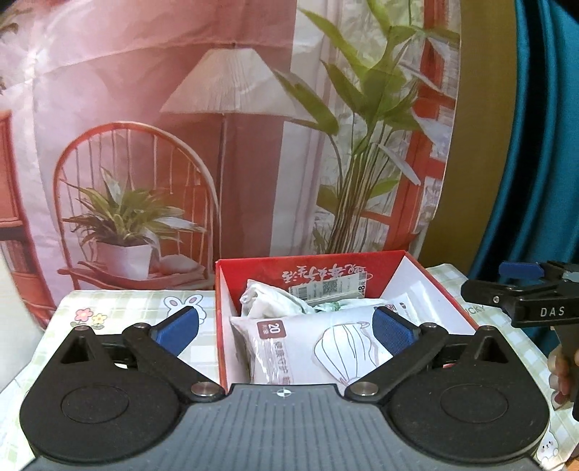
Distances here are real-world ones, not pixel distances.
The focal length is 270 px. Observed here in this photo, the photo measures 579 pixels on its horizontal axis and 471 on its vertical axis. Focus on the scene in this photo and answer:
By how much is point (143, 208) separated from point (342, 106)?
0.442 meters

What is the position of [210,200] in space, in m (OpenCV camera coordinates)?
(-0.145, -0.079, 0.496)

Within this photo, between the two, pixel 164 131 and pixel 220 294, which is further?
pixel 164 131

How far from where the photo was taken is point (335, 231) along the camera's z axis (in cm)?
61.4

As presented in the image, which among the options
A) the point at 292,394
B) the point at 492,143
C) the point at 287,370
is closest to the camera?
the point at 292,394

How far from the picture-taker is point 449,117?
1.550 ft

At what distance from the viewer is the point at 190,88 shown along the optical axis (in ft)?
1.289

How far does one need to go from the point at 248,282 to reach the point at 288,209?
237 millimetres

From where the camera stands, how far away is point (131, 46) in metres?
0.338

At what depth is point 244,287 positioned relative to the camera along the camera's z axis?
37.1 centimetres

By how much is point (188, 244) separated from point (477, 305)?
655 millimetres

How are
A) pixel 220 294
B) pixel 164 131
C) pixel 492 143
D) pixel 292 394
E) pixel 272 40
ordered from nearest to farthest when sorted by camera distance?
pixel 292 394, pixel 220 294, pixel 272 40, pixel 164 131, pixel 492 143

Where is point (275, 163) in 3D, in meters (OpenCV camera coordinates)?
(-0.019, -0.147, 0.490)

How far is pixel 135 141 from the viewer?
0.420 m

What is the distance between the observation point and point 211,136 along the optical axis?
438 millimetres

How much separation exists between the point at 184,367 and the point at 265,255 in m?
0.536

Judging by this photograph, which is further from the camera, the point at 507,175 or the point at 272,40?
the point at 507,175

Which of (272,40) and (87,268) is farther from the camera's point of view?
(87,268)

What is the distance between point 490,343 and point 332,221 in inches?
20.98

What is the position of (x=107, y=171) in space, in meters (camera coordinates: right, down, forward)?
(-0.362, -0.140, 0.437)

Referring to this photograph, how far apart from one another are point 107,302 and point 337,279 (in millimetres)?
422

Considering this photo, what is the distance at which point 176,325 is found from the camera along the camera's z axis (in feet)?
0.345

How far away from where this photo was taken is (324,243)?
62.8 centimetres
